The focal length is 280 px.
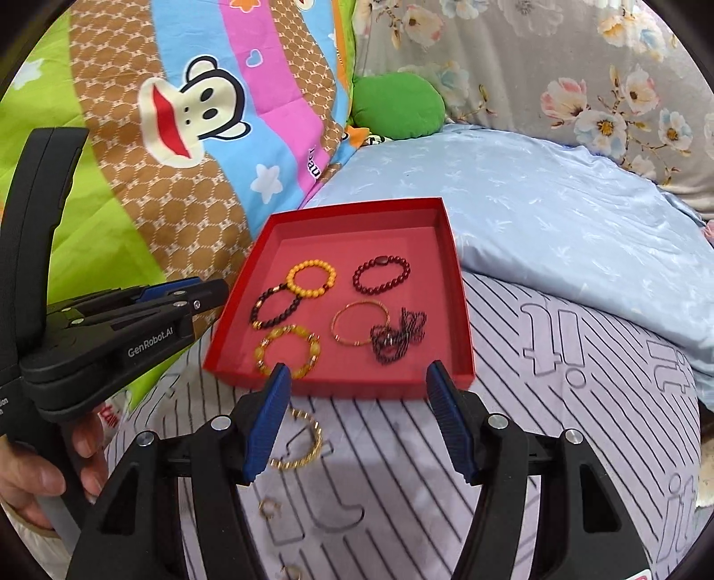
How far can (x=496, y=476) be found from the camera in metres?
0.053

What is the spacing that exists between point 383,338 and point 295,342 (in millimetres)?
93

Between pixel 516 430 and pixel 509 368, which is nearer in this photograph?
pixel 516 430

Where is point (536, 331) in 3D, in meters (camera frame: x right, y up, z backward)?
(0.196, -0.034, -0.260)

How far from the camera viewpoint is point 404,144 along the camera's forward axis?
0.725 meters

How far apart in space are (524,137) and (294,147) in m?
0.808

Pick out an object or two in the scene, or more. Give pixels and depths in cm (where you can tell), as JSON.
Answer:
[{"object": "striped sheet", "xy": [446, 469]}, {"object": "amber bead bracelet", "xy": [288, 350]}, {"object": "green plush toy", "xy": [396, 105], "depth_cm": 73.2}, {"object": "small gold ring", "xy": [269, 509]}, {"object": "gold chain bracelet", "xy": [306, 442]}]

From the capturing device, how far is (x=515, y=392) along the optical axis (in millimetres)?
216

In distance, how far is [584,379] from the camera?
0.671 feet

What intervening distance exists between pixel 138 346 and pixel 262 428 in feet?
0.186

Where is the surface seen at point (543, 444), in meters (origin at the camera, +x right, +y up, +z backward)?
(0.060, -0.046, -0.066)

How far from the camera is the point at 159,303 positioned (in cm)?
10.7

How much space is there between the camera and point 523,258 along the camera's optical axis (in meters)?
0.304

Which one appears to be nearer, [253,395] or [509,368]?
[253,395]

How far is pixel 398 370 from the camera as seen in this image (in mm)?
249

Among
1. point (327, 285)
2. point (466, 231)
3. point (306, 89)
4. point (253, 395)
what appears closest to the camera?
point (253, 395)

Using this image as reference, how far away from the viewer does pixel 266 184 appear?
37.9cm

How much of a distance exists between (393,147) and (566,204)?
49.9 centimetres
